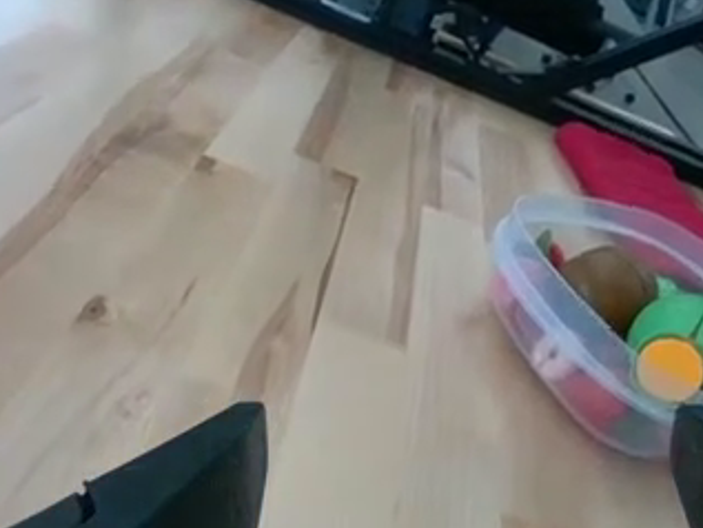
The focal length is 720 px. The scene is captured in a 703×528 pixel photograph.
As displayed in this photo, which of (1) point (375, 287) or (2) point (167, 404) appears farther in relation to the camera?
(1) point (375, 287)

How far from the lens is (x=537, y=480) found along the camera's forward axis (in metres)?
0.317

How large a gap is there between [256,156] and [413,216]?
0.110 meters

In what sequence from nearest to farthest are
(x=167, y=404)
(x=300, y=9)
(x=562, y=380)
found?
(x=167, y=404), (x=562, y=380), (x=300, y=9)

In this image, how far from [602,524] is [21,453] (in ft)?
0.780

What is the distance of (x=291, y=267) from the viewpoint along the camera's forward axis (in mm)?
390

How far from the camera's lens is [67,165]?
399mm

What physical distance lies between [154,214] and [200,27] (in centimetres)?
30.8

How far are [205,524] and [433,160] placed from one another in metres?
0.510

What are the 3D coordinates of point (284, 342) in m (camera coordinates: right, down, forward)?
(-0.030, 0.037, 0.338)

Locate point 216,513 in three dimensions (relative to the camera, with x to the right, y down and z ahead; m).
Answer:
(-0.016, 0.029, 0.084)

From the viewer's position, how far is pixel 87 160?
0.408m

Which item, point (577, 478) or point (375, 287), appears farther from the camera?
point (375, 287)

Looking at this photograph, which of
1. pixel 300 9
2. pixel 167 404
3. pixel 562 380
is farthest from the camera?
pixel 300 9

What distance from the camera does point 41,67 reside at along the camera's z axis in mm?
479

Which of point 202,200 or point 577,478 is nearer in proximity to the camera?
point 577,478

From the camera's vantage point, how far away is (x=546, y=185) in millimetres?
612

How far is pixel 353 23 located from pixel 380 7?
3.1cm

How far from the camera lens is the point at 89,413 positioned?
27.4cm

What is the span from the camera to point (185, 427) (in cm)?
28.2

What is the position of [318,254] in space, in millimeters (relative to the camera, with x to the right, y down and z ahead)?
(-18, -5, 408)

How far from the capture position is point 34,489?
24.2cm

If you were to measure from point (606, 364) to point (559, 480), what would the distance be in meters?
0.058
